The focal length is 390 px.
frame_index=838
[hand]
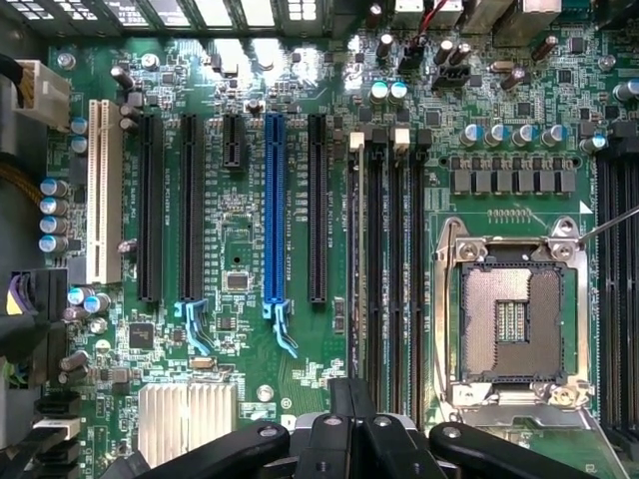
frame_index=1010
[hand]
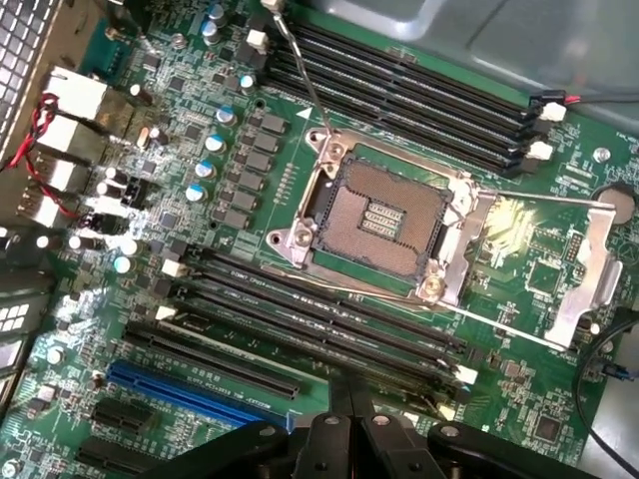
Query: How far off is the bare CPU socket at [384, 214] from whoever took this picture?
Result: 8.0 inches
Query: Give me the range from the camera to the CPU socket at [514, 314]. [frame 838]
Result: 7.6 inches
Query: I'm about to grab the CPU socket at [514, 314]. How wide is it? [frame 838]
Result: 3.1 inches
